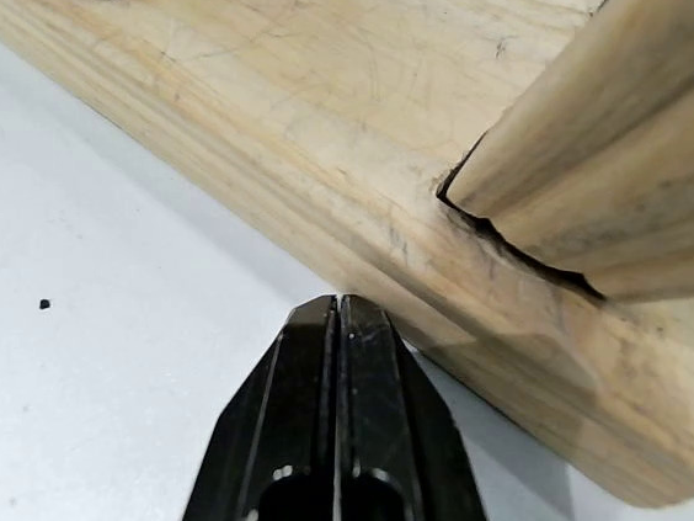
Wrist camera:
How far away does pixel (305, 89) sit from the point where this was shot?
106 millimetres.
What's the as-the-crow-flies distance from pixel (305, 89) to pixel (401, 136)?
32 millimetres.
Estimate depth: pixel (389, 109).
98 millimetres.
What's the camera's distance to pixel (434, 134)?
94 millimetres.
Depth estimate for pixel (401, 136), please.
94 millimetres.
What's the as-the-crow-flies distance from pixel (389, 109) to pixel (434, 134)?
14 millimetres.
